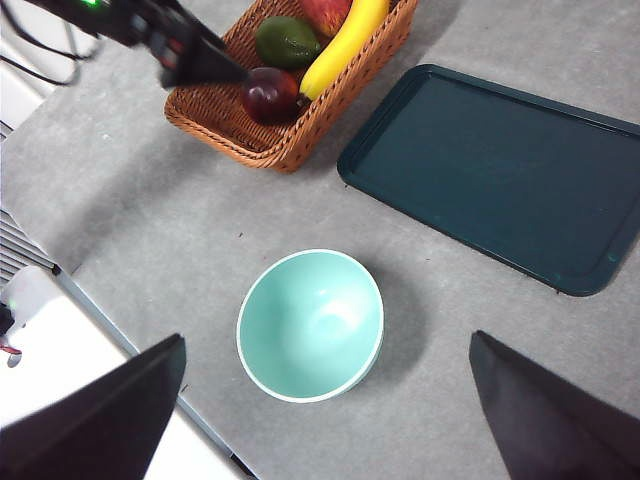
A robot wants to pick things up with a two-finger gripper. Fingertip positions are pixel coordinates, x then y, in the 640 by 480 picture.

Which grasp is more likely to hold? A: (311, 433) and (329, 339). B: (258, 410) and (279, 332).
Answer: A

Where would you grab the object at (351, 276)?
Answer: [[260, 400], [304, 344]]

